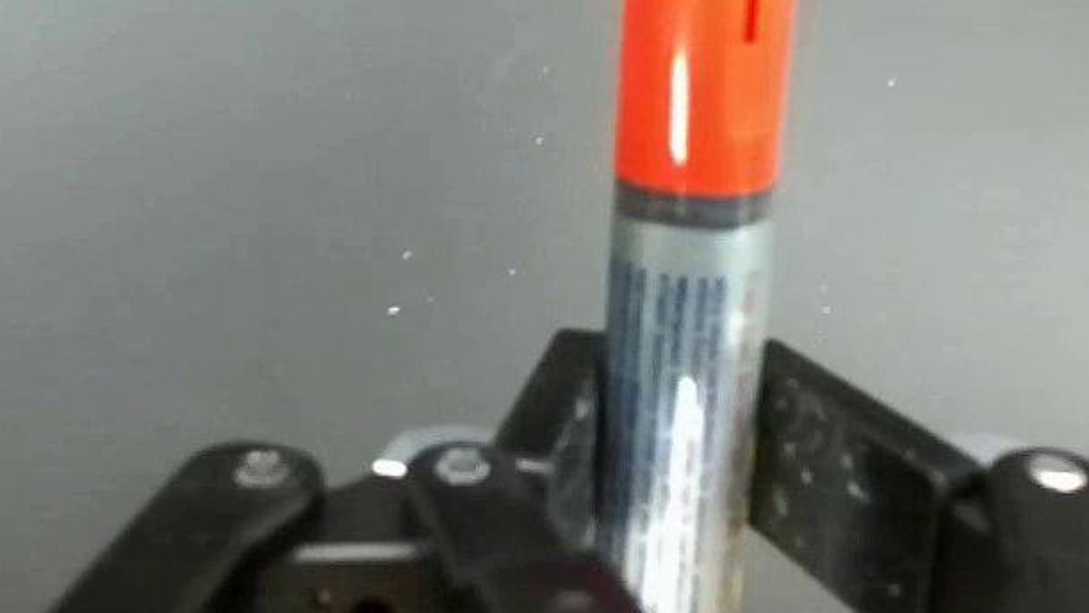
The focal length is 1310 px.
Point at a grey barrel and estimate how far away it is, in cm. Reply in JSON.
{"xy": [685, 405], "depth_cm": 14.7}
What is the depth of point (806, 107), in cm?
30.9
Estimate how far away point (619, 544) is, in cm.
10.6
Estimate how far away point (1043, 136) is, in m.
0.31
